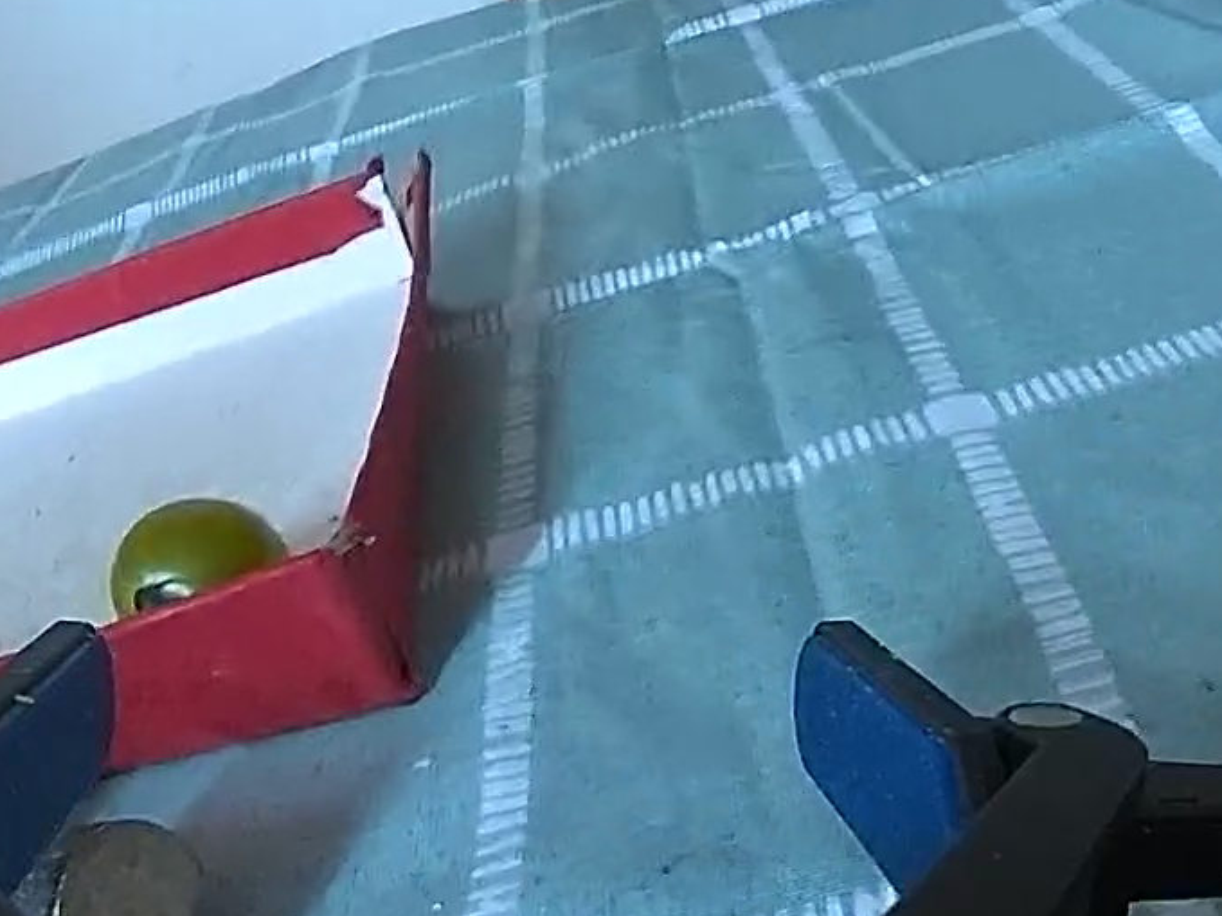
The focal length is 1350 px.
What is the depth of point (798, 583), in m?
0.22
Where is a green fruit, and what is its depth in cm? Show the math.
Location: (193, 551)
Endpoints: (107, 577), (264, 519)
Size in pixels = √((264 − 107)² + (577 − 519)²) = 167 px
Actual size ≈ 3.1 cm
Distance = focal length × actual size / size in pixels = 1350 × 3.1 / 167 = 25.1 cm
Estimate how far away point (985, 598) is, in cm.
19.5
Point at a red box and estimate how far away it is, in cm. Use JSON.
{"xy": [274, 673], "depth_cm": 22.1}
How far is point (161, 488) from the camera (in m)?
0.33
